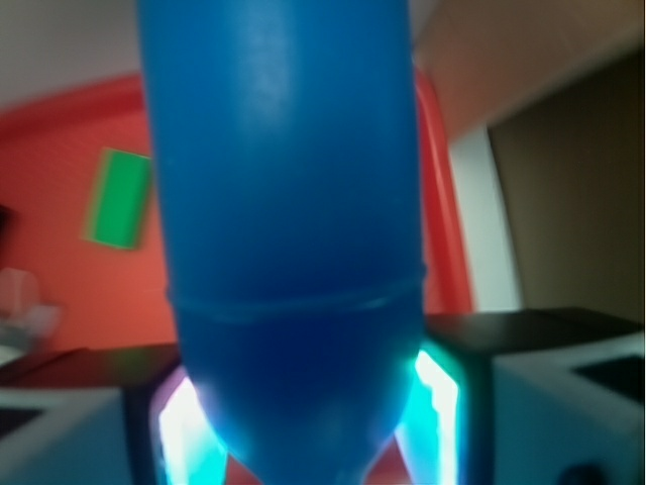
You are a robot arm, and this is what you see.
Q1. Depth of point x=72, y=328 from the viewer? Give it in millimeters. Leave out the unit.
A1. 227

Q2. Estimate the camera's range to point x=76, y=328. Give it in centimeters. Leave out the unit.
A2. 22.7

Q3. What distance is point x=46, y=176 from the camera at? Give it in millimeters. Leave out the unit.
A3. 225

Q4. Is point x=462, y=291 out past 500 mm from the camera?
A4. No

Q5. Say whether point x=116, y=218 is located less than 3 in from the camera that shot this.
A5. No

